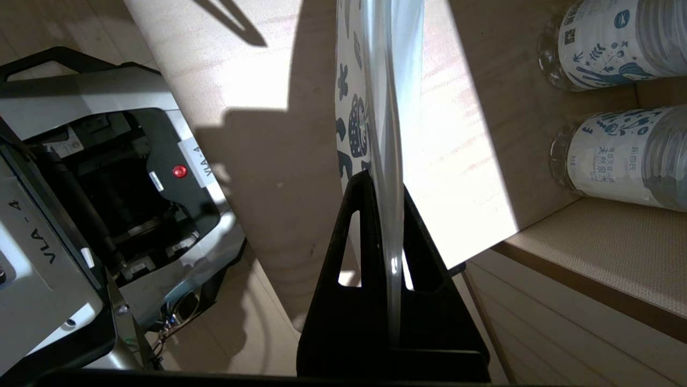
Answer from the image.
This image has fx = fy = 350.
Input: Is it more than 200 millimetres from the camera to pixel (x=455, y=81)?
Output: Yes.
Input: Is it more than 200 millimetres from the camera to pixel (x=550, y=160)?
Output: Yes.
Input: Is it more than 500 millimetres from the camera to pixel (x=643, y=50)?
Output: No.
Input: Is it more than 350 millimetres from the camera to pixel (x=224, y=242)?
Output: Yes.
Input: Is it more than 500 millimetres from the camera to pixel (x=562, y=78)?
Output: No.
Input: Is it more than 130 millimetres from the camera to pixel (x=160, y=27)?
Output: Yes.
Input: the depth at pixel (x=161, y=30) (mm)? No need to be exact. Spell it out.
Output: Two hundred twenty-two millimetres.
